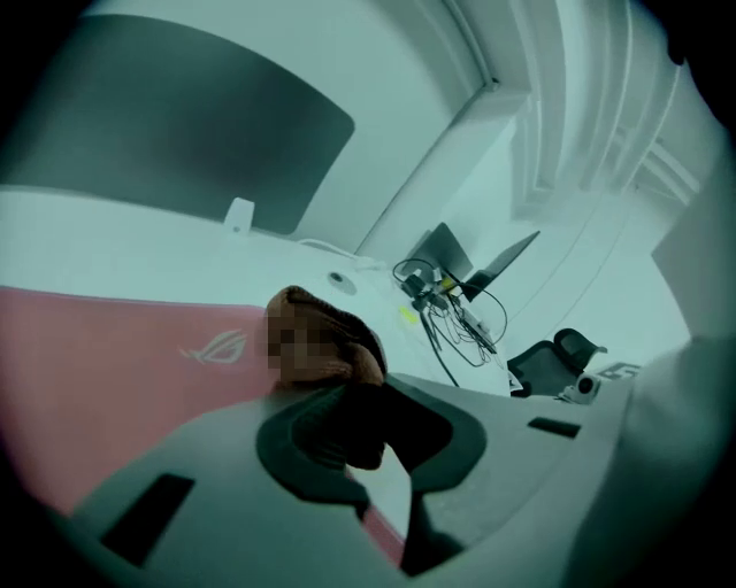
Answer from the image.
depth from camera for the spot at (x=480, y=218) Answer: 82.4 cm
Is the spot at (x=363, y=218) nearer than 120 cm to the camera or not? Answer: Yes
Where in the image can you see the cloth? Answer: (x=350, y=342)
